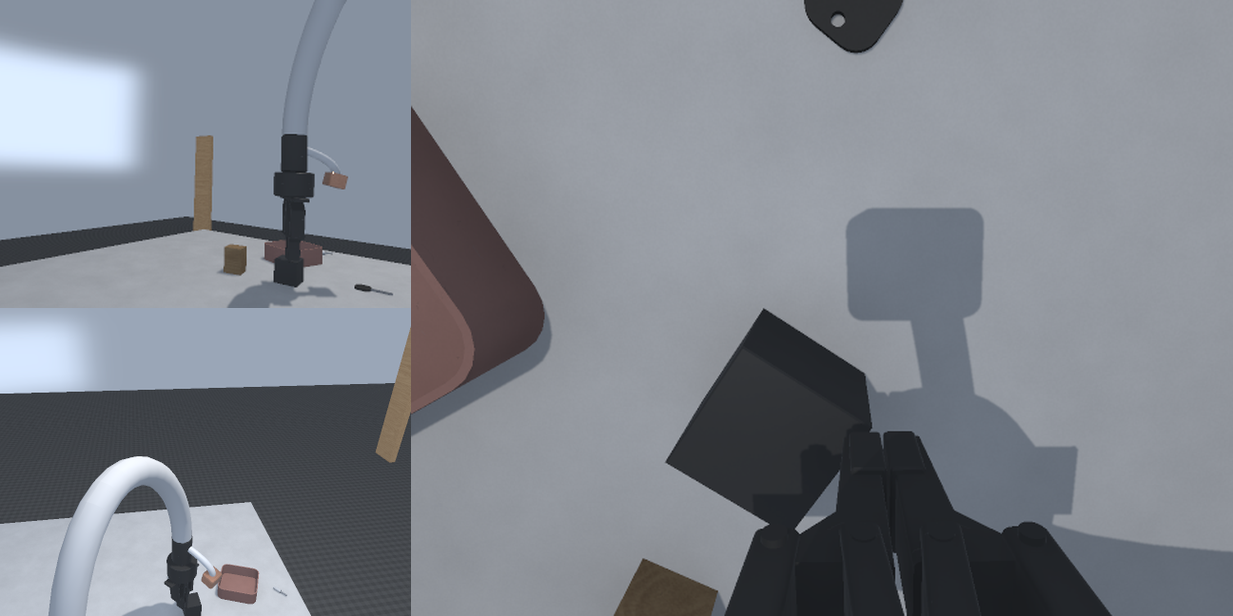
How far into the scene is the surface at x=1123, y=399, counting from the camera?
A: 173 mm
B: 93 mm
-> A
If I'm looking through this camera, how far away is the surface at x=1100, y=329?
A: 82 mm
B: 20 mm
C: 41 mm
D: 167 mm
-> D
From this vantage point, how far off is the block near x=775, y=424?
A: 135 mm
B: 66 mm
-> A
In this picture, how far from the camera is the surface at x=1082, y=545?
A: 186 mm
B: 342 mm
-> A
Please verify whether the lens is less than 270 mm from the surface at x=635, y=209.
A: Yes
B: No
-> A
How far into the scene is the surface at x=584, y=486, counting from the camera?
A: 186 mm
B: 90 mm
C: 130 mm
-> A
